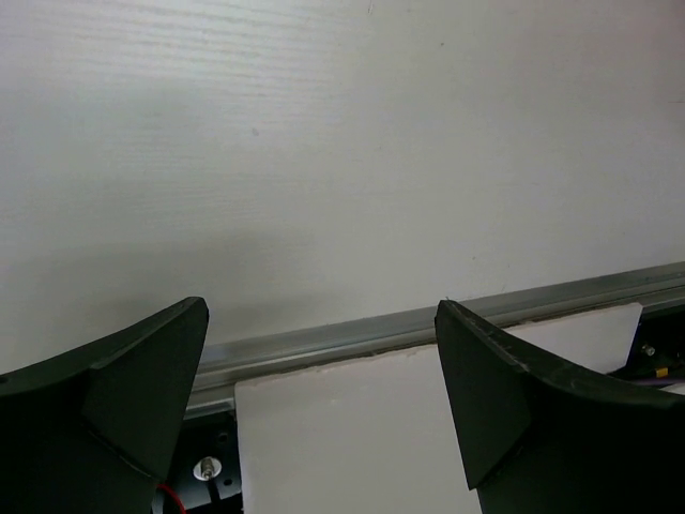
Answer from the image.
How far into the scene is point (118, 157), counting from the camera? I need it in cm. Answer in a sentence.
Looking through the camera, point (118, 157) is about 21.8 cm away.
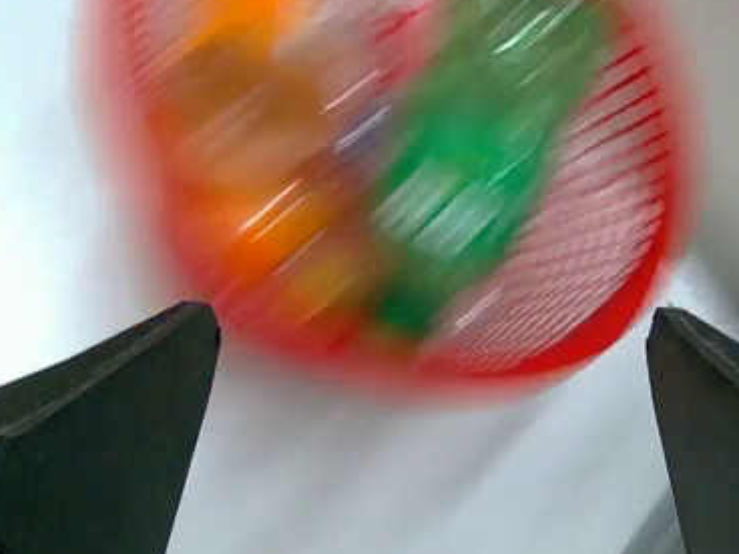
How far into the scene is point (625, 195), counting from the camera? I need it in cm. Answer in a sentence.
Looking through the camera, point (625, 195) is about 36.1 cm away.
